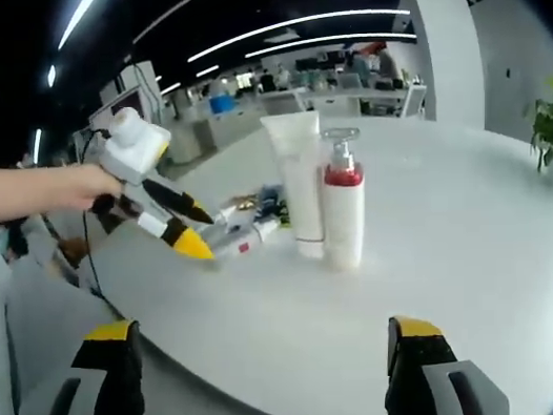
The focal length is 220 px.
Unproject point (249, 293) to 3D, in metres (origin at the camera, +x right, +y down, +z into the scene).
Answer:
(-0.033, 0.109, 0.266)

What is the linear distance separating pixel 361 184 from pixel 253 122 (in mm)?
2752

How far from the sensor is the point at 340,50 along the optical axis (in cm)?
404.4

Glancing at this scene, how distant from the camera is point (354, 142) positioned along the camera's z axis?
685 millimetres

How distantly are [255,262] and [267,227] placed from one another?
0.059m

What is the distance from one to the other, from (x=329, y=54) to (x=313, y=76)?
0.702m

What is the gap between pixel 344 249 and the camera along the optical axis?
0.808ft

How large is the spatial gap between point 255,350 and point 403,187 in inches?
15.57

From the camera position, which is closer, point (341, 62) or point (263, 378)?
point (263, 378)

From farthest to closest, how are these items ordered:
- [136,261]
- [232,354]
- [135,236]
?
[135,236] → [136,261] → [232,354]

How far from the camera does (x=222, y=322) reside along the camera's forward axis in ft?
0.768

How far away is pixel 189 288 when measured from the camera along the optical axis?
0.951 feet

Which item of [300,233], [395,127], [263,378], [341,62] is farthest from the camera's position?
[341,62]

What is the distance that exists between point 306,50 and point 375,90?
279.3 cm

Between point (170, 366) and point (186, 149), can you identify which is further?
point (186, 149)

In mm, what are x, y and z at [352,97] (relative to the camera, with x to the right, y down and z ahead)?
(865, -1251, 2189)

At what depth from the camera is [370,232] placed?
315 mm

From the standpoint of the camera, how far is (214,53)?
13.891 feet

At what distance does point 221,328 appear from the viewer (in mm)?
227

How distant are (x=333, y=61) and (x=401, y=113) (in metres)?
3.815

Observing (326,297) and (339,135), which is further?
(326,297)

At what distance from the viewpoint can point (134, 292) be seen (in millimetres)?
298

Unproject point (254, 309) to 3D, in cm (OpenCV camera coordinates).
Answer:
(-2.5, 12.0, 24.3)
